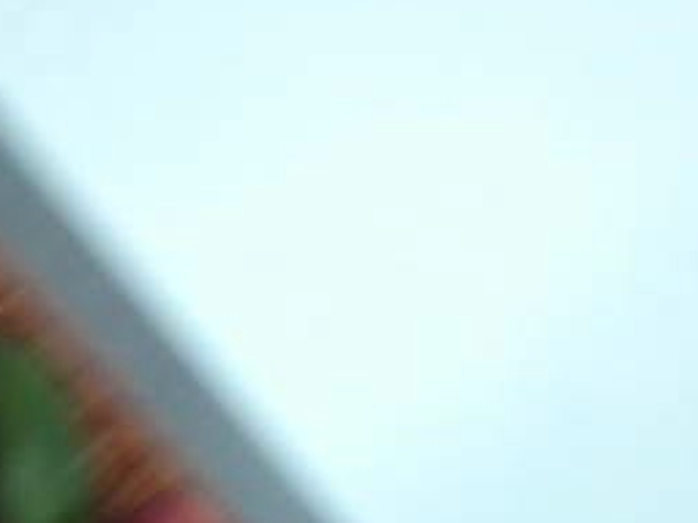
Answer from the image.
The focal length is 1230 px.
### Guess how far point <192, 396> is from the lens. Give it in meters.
0.691

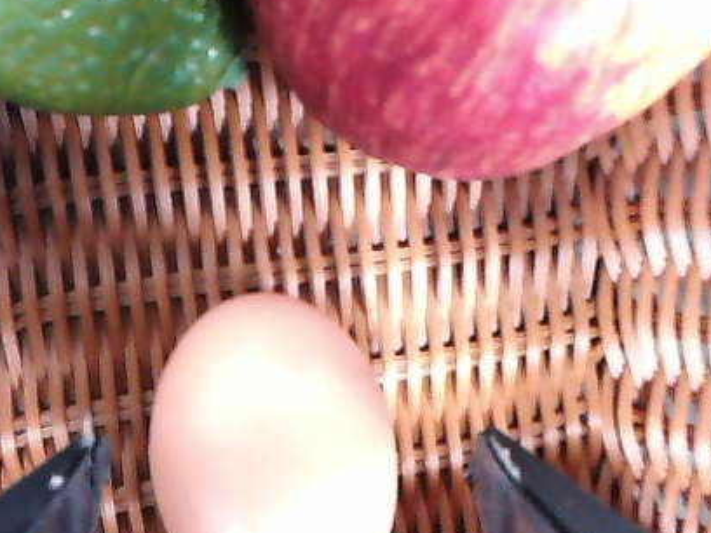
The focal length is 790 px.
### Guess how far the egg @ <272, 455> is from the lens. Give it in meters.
0.126

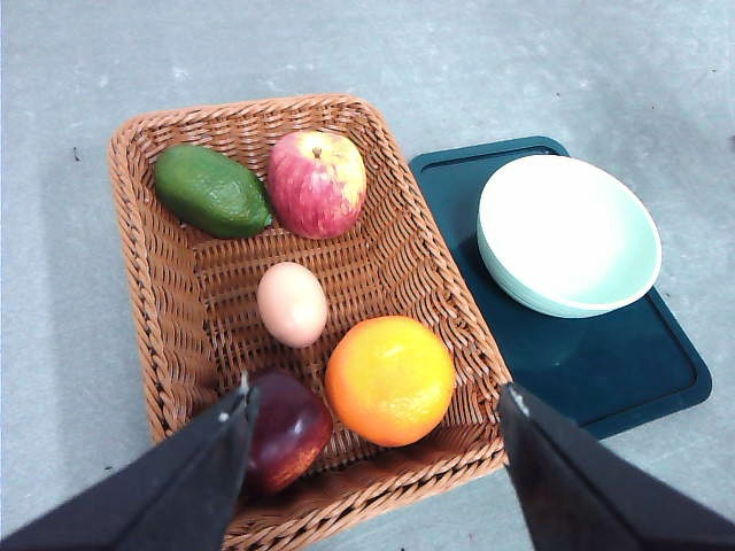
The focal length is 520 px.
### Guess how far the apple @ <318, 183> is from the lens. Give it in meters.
0.346

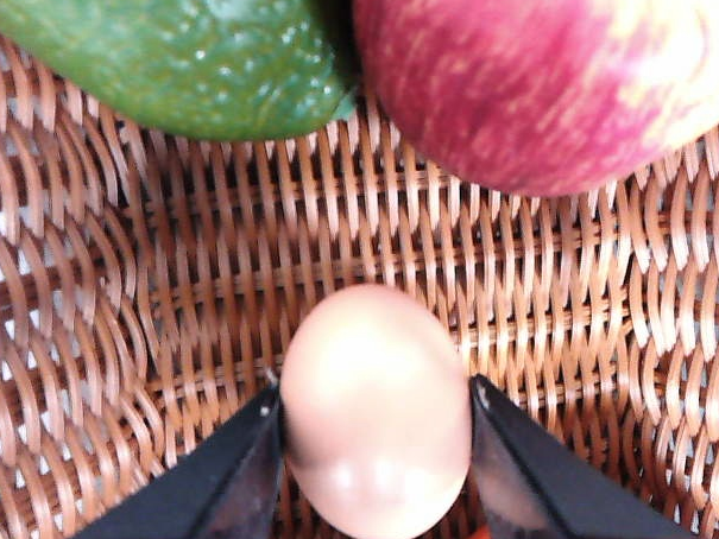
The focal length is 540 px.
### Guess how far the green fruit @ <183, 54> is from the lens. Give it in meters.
0.087

